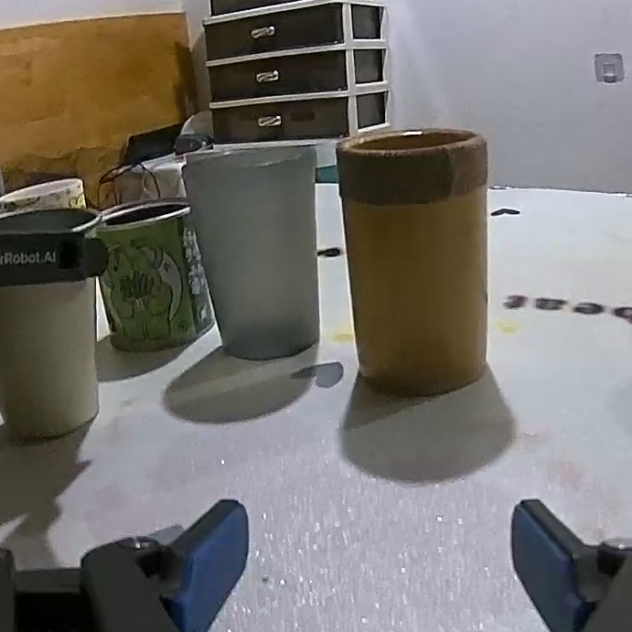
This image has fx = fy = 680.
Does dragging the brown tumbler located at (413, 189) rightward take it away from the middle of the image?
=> yes
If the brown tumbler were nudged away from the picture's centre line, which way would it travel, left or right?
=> right
